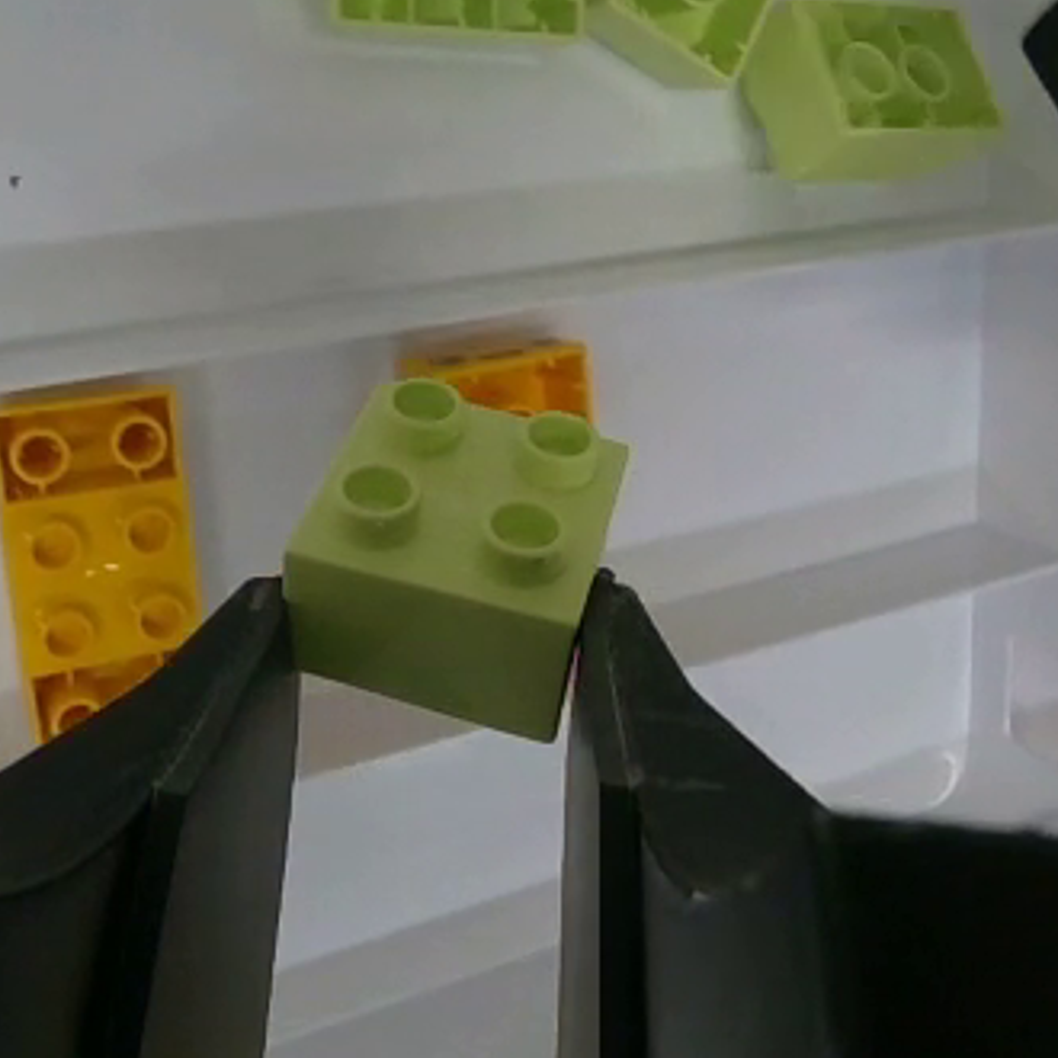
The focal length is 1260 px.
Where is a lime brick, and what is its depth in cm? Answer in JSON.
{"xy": [453, 527], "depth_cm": 14.0}
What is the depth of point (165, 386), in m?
0.22
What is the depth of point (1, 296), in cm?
21.8
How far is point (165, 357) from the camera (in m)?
0.23
